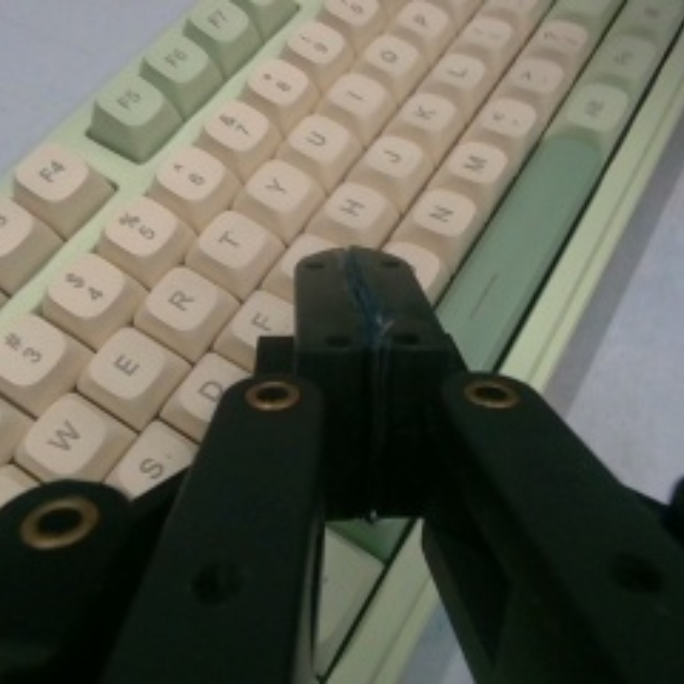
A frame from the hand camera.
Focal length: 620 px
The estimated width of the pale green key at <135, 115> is 2.0 centimetres.
